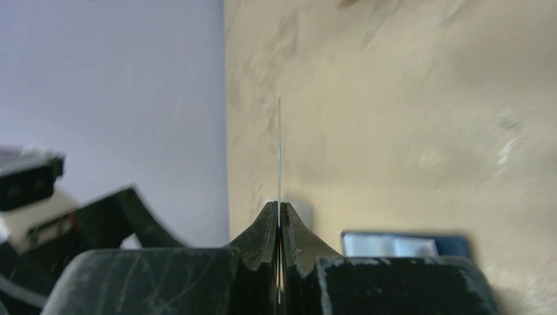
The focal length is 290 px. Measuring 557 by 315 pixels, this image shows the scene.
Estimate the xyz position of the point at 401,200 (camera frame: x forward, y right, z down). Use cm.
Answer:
(28.6, 11.8, 3.9)

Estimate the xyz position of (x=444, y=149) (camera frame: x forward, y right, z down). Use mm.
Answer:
(246, 139, -10)

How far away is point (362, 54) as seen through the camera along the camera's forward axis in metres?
0.330

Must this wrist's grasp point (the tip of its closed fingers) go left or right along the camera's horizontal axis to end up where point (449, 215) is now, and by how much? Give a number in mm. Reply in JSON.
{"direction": "right", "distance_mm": 144}

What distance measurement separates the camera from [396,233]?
29.2 cm

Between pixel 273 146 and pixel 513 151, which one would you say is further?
pixel 273 146

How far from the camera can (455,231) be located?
0.782ft

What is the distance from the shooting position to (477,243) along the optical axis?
0.224 m

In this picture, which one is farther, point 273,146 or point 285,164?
point 273,146

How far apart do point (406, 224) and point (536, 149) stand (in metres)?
0.127

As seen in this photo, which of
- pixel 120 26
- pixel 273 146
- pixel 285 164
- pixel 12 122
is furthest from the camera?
pixel 120 26

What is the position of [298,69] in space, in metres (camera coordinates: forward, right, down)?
(0.453, 0.023, -0.146)

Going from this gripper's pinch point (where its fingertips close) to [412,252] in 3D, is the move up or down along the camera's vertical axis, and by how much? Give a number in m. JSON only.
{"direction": "down", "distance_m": 0.058}

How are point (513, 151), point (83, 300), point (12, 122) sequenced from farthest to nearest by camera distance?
point (12, 122), point (513, 151), point (83, 300)

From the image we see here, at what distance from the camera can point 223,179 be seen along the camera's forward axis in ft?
2.733

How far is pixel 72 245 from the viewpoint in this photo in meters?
0.257

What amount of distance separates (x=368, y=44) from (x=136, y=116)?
622mm

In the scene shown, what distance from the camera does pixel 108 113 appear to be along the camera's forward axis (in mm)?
696

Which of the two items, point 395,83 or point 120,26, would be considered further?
point 120,26

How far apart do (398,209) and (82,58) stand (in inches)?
30.18

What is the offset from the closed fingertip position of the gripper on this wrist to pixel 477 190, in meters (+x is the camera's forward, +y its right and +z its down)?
(0.075, 0.155, -0.003)

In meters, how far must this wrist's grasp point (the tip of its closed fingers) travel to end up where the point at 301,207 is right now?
0.282

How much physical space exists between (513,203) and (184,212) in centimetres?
73.4

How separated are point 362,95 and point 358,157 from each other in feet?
0.240

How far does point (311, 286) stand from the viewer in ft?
0.128

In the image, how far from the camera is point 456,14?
233mm

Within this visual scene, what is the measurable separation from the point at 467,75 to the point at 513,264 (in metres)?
0.147
